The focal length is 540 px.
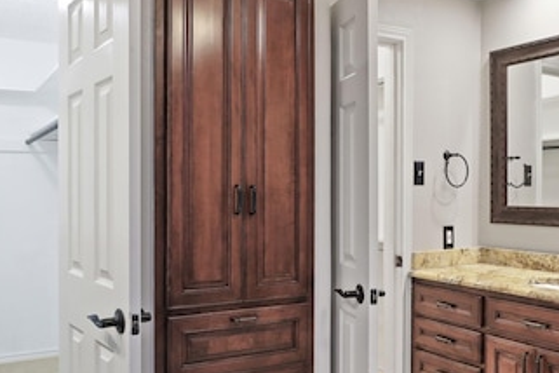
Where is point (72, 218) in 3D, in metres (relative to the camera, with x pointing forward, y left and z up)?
(1.90, 0.77, -0.12)

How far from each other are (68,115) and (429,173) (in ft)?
6.77

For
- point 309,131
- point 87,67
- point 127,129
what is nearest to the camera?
point 127,129

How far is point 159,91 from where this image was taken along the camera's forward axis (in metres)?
1.80

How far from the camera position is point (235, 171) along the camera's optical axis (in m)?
1.94

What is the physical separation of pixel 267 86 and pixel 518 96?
1866 millimetres

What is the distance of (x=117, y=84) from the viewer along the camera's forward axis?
153 cm

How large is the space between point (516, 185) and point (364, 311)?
1.60 metres

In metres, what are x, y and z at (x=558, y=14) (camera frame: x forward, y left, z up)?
(3.11, -1.47, 0.93)

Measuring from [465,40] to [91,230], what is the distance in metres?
2.59

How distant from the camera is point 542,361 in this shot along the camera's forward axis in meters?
2.54

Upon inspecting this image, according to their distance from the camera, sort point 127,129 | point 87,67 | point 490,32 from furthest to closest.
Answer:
point 490,32 → point 87,67 → point 127,129

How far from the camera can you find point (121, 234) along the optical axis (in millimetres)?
1549

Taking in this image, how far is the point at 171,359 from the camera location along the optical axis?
1.84 meters

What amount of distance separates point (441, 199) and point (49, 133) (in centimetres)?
279

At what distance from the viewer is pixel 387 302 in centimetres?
318

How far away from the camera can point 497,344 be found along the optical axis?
8.89 ft

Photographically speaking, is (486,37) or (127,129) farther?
(486,37)

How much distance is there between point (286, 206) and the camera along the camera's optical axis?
2071 mm

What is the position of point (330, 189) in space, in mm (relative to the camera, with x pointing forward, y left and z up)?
(2282, -196, -8)

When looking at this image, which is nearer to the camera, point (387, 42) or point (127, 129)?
point (127, 129)

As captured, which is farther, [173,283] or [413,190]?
[413,190]

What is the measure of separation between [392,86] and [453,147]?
536 mm
